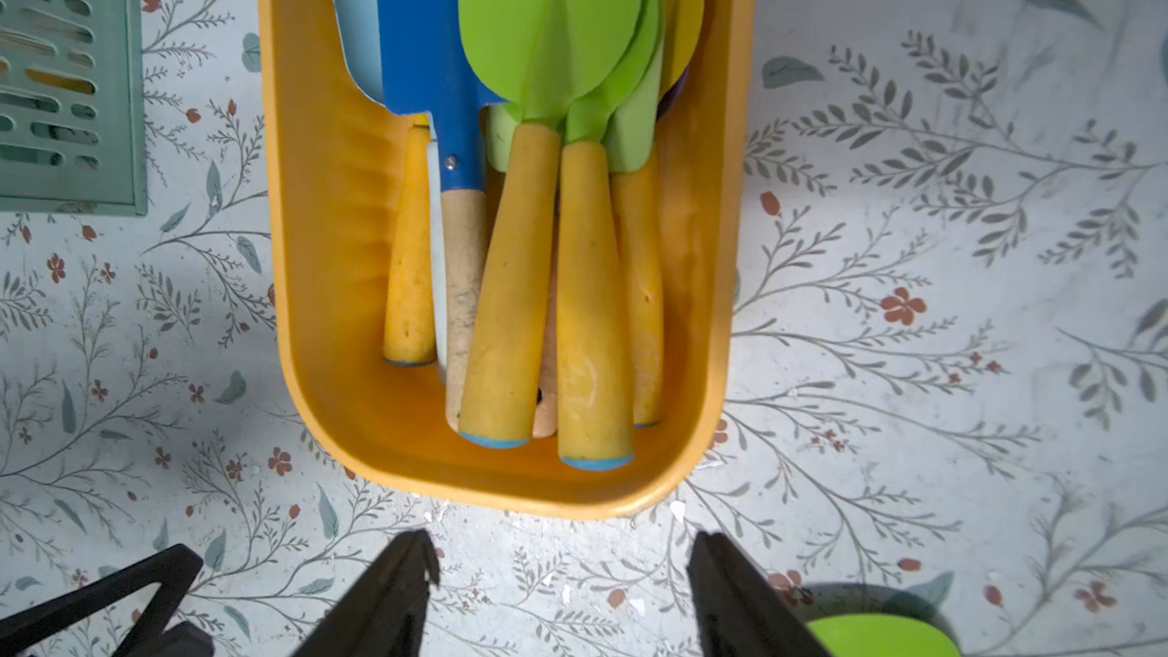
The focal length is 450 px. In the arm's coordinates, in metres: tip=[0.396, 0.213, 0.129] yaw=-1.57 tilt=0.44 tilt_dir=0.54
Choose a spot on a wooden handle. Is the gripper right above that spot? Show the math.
Wooden handle: at (595, 360)
Going straight down, the gripper lands at: (601, 464)
Error right in the picture ≈ -0.003 m
Error up in the picture ≈ 0.029 m
Picture right, in the arm's axes = (cos(yaw), sin(yaw)) = (cos(-1.57), sin(-1.57)) = (0.001, -1.000)
Picture up, in the arm's axes = (-sin(yaw), cos(yaw)) = (1.000, 0.001)
Move = error right × picture right + error up × picture up = -0.003 × (0.001, -1.000) + 0.029 × (1.000, 0.001) = (0.029, 0.003) m
New position = tip + move = (0.396, 0.213) + (0.029, 0.003) = (0.425, 0.216) m
Distance to move = √(0.029² + 0.003²) = 0.029 m
Lined up (within 0.02 m)? 0.029 ≥ 0.02, so no
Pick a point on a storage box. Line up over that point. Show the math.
Storage box: at (370, 407)
Going straight down, the gripper lands at: (601, 464)
Error right in the picture ≈ -0.106 m
Error up in the picture ≈ -0.001 m
Picture right, in the arm's axes = (cos(yaw), sin(yaw)) = (cos(-1.57), sin(-1.57)) = (0.001, -1.000)
Picture up, in the arm's axes = (-sin(yaw), cos(yaw)) = (1.000, 0.001)
Move = error right × picture right + error up × picture up = -0.106 × (0.001, -1.000) + (-0.001) × (1.000, 0.001) = (-0.001, 0.106) m
New position = tip + move = (0.396, 0.213) + (-0.001, 0.106) = (0.395, 0.319) m
Distance to move = √((-0.001)² + 0.106²) = 0.106 m
Lined up before the move (within 0.02 m)? 0.106 ≥ 0.02, so no
